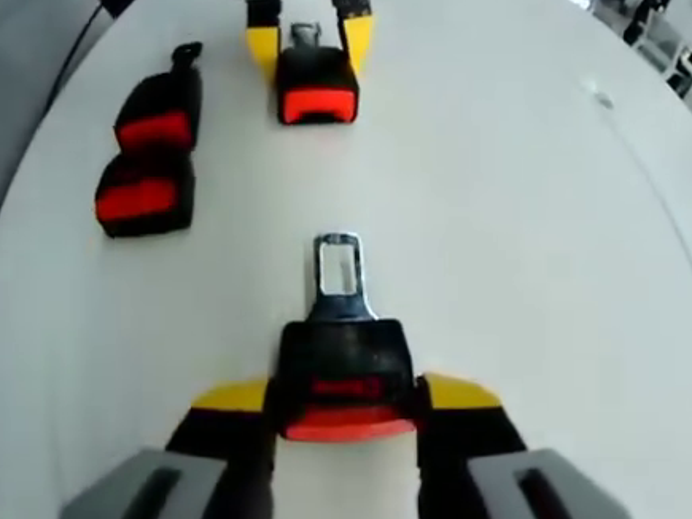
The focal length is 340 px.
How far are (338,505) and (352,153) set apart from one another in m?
0.181

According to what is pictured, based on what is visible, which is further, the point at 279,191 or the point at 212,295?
the point at 279,191

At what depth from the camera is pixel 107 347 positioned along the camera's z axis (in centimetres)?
12.4

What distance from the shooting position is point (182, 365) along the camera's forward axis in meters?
0.128

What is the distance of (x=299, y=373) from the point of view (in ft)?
0.375

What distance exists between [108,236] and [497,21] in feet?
1.689

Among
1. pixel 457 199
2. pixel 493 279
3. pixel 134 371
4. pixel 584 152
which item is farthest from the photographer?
pixel 584 152

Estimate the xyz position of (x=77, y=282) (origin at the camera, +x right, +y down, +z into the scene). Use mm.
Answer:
(-140, 15, 135)

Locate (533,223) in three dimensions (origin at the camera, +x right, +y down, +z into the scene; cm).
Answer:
(11.5, -2.0, 18.3)

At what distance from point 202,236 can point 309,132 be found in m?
0.092

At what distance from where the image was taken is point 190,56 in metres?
0.225

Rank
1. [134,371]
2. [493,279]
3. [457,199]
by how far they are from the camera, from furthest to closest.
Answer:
[457,199] → [493,279] → [134,371]

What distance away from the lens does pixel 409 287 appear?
0.156 m

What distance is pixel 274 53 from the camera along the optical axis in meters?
0.187

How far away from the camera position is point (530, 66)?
0.956ft

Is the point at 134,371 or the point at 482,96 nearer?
the point at 134,371

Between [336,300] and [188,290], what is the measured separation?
0.068 metres

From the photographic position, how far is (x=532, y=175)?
20.2 centimetres

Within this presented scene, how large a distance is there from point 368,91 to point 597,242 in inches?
7.73

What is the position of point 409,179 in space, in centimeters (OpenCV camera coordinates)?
(3.7, -4.6, 18.6)

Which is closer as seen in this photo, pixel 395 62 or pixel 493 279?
pixel 493 279

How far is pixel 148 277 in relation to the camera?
5.62 inches

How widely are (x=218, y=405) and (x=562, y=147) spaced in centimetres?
28.8
